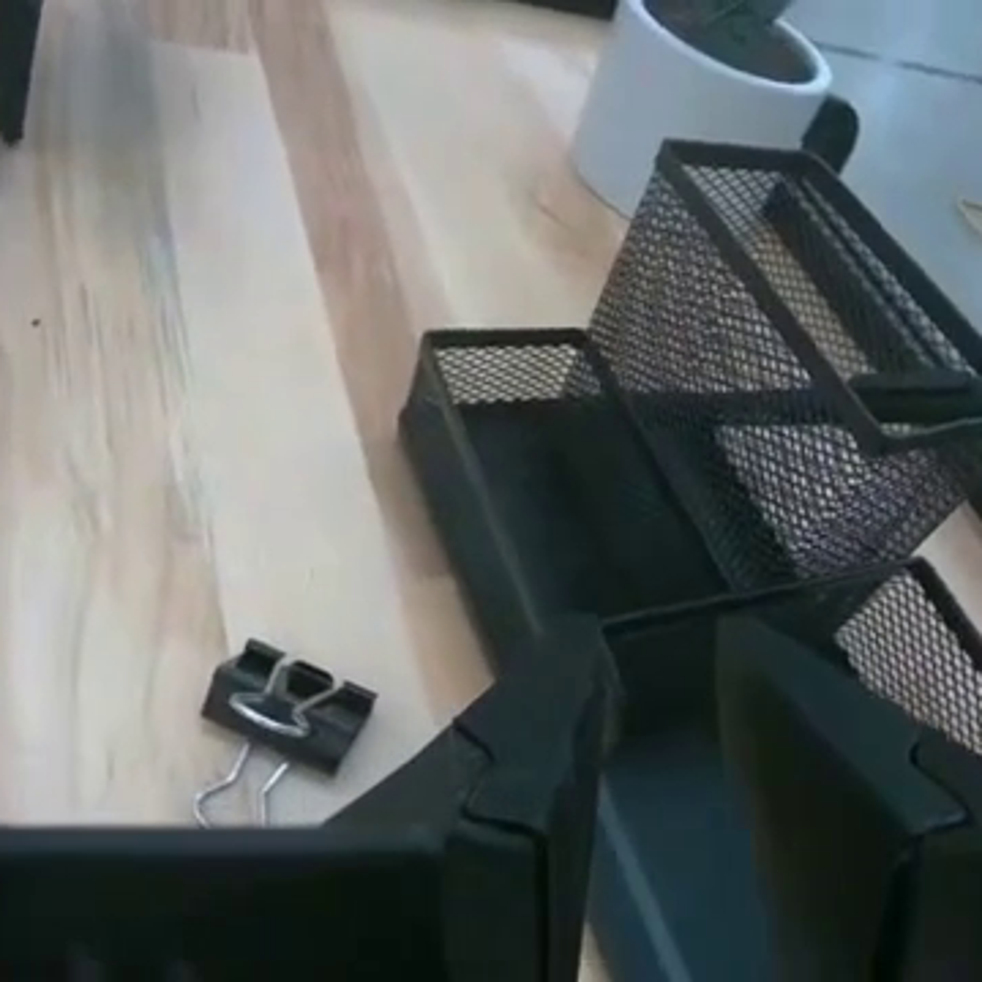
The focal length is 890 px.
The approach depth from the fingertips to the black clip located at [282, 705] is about 7 centimeters.
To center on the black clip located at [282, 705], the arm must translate left.
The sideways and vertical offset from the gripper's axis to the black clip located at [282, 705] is 7 centimeters to the left and 5 centimeters down.
